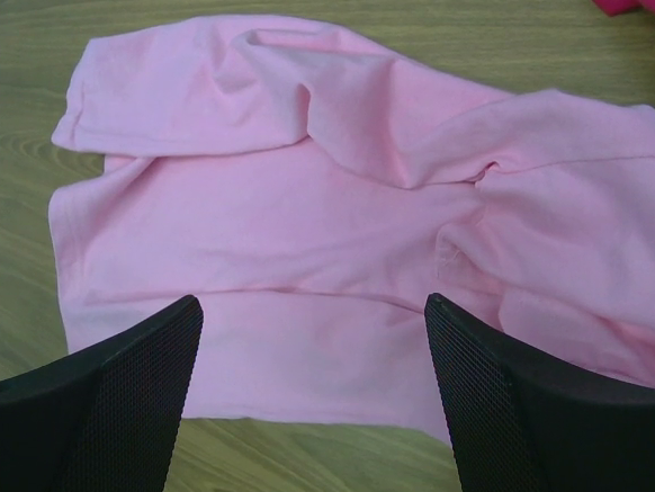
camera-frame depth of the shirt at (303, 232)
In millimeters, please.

284 mm

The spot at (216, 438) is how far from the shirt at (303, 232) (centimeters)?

16.4 cm

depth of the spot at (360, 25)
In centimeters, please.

27.2 cm

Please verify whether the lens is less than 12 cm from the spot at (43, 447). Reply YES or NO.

YES

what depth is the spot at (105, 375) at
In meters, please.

0.087 m

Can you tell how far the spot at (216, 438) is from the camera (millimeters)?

317 mm

